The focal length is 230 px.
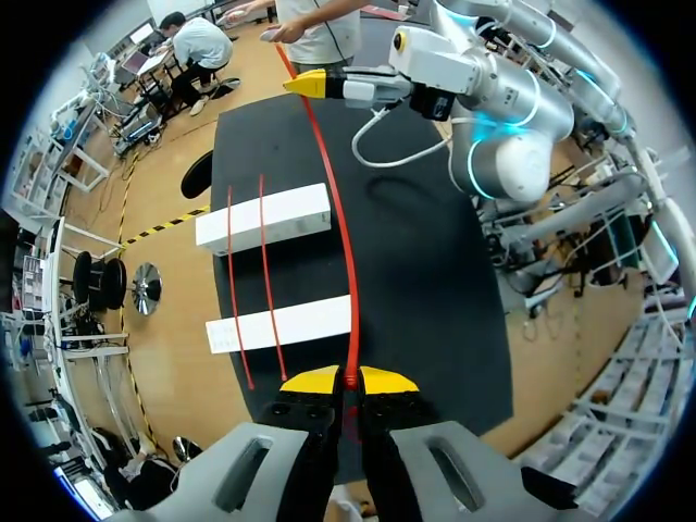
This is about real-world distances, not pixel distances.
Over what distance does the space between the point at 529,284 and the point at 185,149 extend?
2663 mm

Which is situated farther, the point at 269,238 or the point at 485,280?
the point at 485,280

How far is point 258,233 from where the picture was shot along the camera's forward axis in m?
0.43

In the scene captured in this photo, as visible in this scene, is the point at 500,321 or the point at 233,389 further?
the point at 233,389

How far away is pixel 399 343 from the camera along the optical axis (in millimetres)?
488

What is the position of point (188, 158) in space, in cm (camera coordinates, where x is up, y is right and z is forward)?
(90.3, -134.1, 135.9)

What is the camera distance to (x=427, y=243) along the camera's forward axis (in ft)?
1.75

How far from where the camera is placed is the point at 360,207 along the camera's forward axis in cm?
53.5

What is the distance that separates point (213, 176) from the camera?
52.3 cm

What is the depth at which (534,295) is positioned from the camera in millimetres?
971

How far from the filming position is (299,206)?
408mm

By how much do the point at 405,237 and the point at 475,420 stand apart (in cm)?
53.3

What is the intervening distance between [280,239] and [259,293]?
0.13 m

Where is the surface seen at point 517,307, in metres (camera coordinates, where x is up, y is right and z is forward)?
(-0.230, 0.983, 1.116)

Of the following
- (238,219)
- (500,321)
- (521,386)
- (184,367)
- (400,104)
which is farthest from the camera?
(521,386)

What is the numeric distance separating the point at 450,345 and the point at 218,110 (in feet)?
7.88

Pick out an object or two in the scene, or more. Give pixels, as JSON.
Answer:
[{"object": "long red tape strand", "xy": [336, 208]}]

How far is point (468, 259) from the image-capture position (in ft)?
1.75
